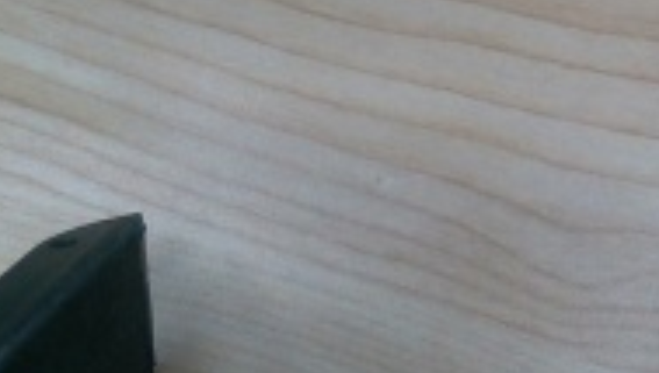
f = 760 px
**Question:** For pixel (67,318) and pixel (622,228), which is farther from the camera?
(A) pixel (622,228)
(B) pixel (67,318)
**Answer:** A

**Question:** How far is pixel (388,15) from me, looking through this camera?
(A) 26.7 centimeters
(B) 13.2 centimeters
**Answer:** B

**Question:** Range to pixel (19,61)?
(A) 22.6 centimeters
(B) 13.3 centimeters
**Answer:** B

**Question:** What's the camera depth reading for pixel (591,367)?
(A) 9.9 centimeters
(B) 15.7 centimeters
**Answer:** A

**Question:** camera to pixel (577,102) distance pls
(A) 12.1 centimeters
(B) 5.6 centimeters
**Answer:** A

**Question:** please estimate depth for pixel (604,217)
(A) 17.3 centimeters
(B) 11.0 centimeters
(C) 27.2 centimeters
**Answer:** B

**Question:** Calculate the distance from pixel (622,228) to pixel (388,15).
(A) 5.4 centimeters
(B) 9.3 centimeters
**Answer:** A

